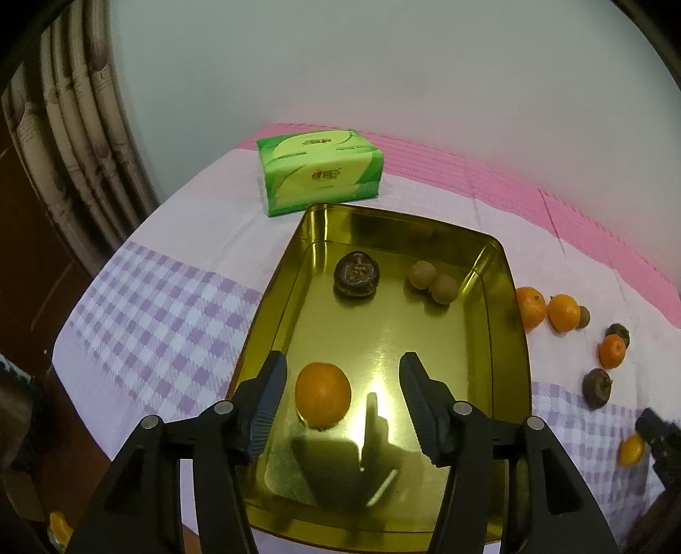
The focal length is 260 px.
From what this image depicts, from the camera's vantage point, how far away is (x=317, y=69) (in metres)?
0.360

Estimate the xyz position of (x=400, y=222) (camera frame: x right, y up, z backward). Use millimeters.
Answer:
(51, 57, -217)

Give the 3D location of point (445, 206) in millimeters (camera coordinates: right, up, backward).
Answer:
(134, 105, -306)

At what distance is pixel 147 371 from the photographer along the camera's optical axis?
0.167 meters

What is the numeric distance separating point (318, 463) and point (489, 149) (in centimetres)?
51.7

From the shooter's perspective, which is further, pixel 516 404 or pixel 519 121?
pixel 519 121

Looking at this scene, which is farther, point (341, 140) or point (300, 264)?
point (341, 140)

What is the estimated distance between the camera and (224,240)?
25.4 centimetres

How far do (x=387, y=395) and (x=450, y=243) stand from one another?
5.62 inches

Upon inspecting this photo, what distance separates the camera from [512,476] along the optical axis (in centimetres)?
4.8

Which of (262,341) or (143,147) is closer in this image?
(262,341)

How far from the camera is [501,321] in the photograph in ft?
0.595

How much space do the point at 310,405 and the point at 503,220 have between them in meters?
0.327

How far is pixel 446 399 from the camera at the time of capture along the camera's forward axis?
7.8 cm

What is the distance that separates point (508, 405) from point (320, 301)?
0.550ft

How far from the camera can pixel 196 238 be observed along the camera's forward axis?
0.256 meters

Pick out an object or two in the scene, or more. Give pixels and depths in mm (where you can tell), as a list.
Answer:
- curtain (81, 141)
- gold tin tray (506, 375): 157 mm
- green tissue pack (319, 171): 251 mm
- dark mangosteen (356, 279): 207 mm

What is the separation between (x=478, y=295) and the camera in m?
0.222
